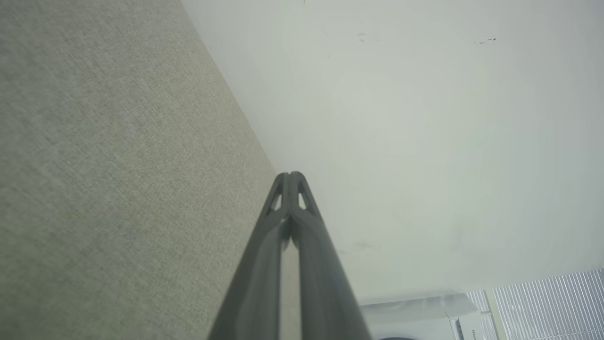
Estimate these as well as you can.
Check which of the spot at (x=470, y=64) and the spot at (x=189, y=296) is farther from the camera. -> The spot at (x=470, y=64)
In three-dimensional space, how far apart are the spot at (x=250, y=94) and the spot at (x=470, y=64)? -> 51.2 cm
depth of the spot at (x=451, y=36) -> 48.1 cm
